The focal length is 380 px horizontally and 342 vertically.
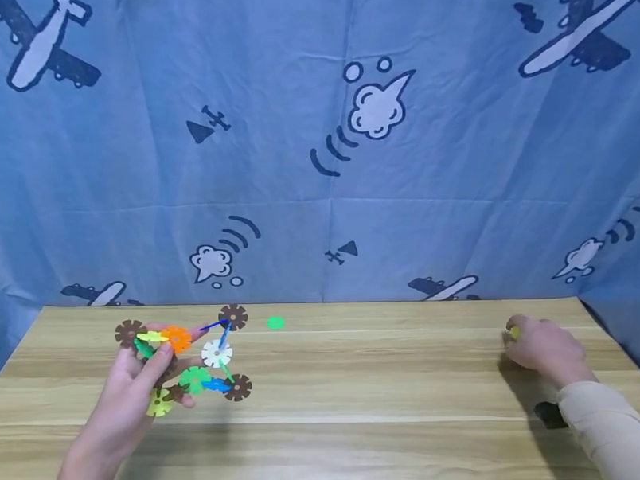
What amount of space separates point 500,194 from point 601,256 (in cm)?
26.1

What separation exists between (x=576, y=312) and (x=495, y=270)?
170 millimetres

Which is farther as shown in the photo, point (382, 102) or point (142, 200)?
point (142, 200)

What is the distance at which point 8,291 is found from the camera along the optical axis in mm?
629

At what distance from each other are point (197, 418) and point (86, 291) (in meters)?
0.337

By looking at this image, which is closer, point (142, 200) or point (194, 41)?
point (194, 41)

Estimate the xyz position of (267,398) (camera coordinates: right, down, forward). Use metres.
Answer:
(-0.078, 0.259, 0.545)

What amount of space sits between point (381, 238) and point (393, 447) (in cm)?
33.5

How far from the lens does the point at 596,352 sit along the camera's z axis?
64.1 cm

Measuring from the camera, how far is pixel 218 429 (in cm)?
50.6

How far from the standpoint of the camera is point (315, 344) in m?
0.627

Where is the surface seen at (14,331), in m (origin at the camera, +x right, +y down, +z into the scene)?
(-0.566, 0.188, 0.640)

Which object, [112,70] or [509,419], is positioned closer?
[112,70]

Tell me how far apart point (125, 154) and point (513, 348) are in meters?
0.632

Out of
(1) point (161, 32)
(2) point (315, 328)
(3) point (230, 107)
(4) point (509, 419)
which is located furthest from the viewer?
(2) point (315, 328)

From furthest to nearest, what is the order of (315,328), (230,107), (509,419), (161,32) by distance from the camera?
1. (315,328)
2. (509,419)
3. (230,107)
4. (161,32)

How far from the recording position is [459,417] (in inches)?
21.17

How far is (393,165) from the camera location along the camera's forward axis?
561 mm

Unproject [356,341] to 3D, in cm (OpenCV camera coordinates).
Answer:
(5.9, 18.9, 63.8)

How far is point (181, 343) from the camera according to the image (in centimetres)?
37.6

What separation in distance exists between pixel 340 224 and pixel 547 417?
0.390 m

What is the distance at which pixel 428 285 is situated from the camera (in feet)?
2.308

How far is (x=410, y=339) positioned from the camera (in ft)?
2.117
